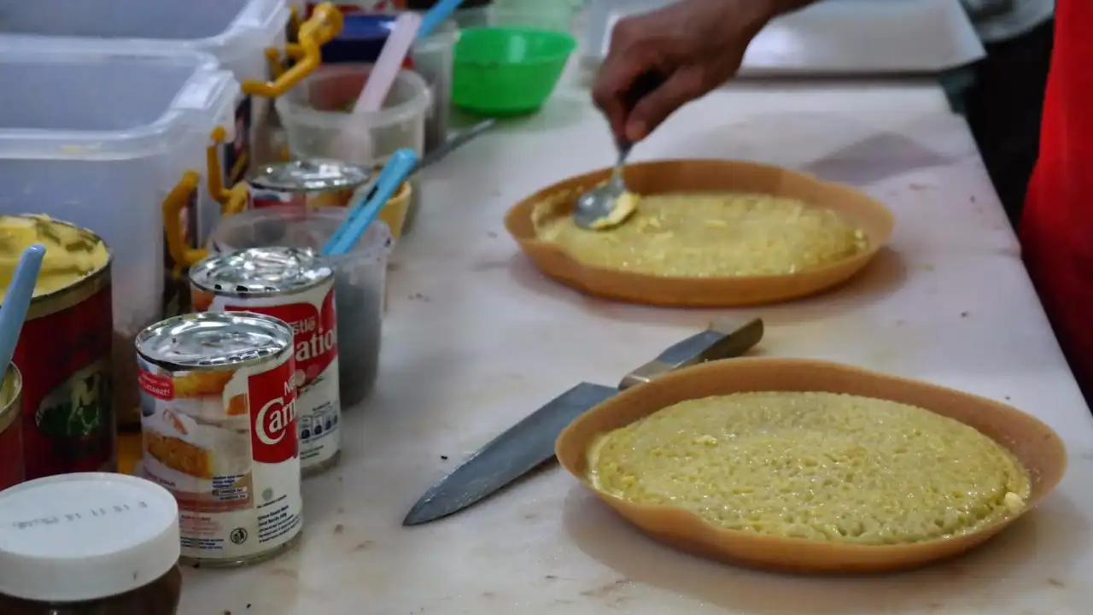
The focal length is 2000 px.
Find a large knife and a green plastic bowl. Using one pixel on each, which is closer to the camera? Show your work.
Large knife: at (560, 413), depth ≈ 108.7 cm
Green plastic bowl: at (508, 69), depth ≈ 164.0 cm
Comparison: 108.7 < 164.0
Closer: large knife
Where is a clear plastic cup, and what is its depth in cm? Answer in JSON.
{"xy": [347, 280], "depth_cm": 108.7}
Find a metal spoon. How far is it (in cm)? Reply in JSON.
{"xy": [616, 185], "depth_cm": 140.0}
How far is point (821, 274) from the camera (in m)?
1.251
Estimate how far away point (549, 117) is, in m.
1.678
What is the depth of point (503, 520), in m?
1.006
